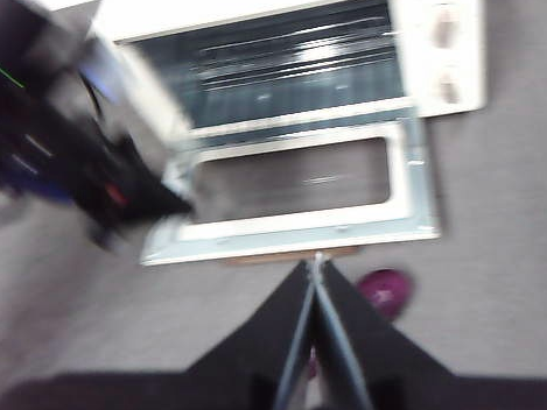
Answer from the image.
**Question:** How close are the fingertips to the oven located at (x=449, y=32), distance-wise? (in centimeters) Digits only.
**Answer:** 38.7

